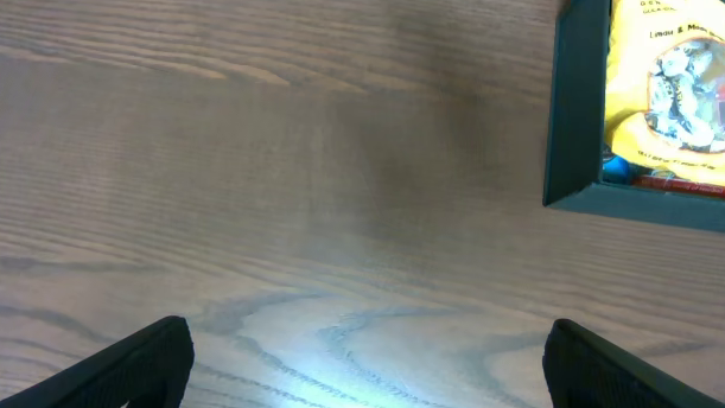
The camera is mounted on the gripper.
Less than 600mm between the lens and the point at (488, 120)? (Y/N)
Y
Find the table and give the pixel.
(280, 167)
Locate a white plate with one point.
I can't tell, because I don't see any white plate.
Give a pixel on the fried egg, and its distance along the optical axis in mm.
This photo doesn't show any fried egg.
